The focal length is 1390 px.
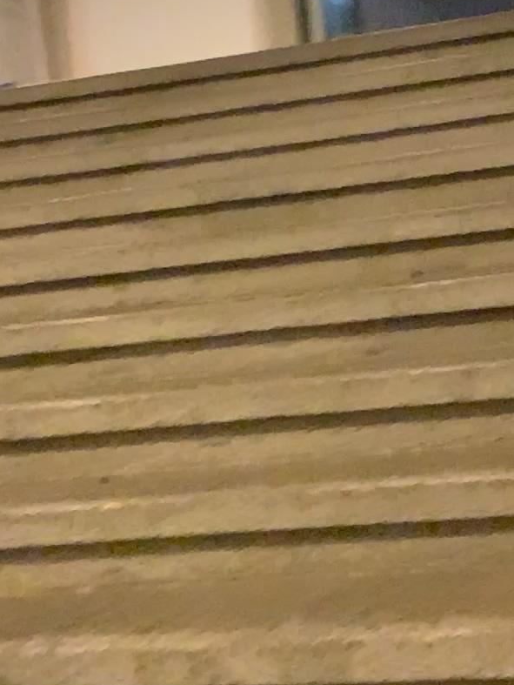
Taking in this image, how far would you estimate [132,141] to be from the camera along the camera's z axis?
418 centimetres

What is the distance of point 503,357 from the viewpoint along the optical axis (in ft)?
8.88

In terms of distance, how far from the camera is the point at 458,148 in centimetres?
362

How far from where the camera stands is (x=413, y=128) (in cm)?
383

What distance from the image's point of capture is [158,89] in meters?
4.59

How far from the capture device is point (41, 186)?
4008 mm

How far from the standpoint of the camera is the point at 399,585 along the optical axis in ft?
7.10

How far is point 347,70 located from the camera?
4355 millimetres
